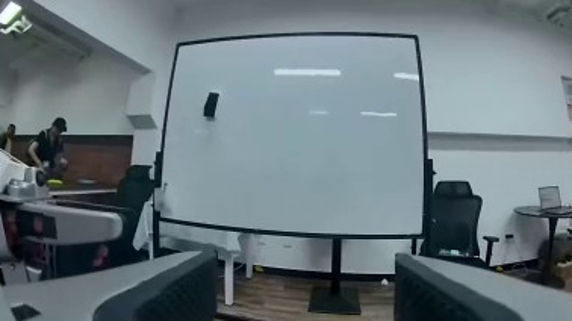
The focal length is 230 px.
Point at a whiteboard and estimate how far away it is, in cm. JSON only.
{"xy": [297, 137], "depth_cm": 97.5}
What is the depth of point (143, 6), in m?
2.113
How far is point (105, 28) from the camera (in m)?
1.698
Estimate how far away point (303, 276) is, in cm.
220.8
